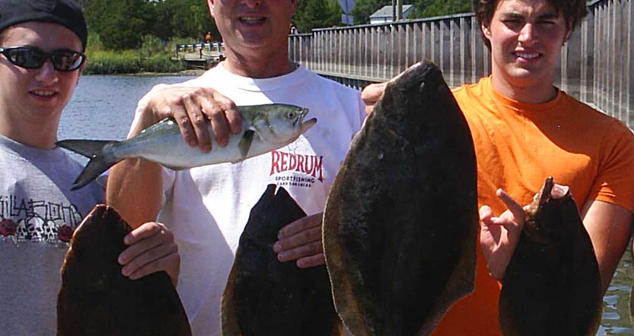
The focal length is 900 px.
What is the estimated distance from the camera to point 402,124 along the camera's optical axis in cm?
298

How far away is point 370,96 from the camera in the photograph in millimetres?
3397

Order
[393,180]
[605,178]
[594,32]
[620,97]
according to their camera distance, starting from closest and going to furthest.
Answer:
[393,180]
[605,178]
[620,97]
[594,32]

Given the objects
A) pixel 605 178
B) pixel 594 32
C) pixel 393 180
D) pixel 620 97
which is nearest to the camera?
pixel 393 180

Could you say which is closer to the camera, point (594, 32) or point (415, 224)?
point (415, 224)

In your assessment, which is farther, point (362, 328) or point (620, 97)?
point (620, 97)

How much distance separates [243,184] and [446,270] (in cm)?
101

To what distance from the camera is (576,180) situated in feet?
11.7

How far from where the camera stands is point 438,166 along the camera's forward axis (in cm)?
299

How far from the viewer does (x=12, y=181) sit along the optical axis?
11.9ft

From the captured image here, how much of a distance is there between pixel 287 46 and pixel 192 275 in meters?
1.08

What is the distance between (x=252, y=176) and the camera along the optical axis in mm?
3682

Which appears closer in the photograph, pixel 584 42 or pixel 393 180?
pixel 393 180

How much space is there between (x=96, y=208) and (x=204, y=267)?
63 cm

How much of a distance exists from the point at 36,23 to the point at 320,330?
5.53 feet

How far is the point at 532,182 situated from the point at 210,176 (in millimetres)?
1304

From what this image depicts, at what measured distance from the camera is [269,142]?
119 inches

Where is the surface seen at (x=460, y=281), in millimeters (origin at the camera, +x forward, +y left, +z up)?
(3077, -498, -394)

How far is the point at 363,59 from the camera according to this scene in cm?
4320

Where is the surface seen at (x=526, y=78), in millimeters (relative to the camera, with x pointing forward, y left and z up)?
(3692, -864, 367)

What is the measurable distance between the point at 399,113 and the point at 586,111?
117 cm

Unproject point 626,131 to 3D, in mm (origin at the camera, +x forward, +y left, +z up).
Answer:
(3735, -1299, 154)

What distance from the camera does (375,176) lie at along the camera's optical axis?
9.76ft
